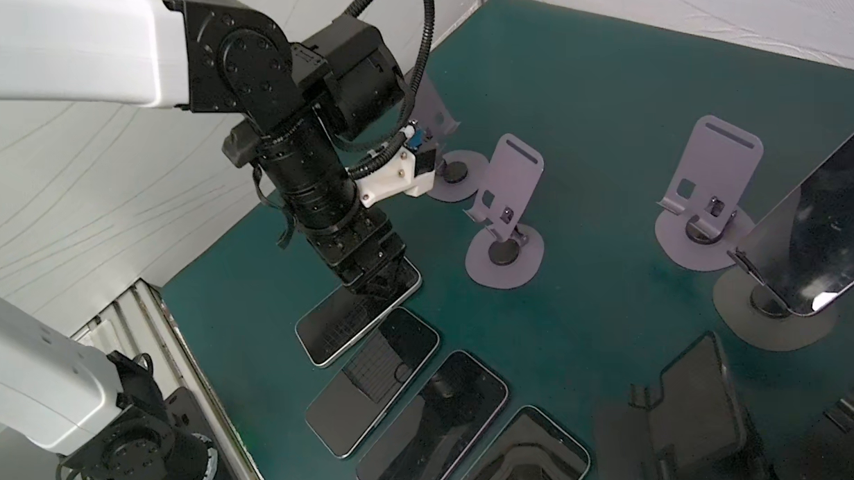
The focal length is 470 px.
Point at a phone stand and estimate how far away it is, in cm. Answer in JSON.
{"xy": [504, 256], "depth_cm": 50.4}
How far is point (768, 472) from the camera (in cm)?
32.7
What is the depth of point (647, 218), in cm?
48.3
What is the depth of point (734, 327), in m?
0.40
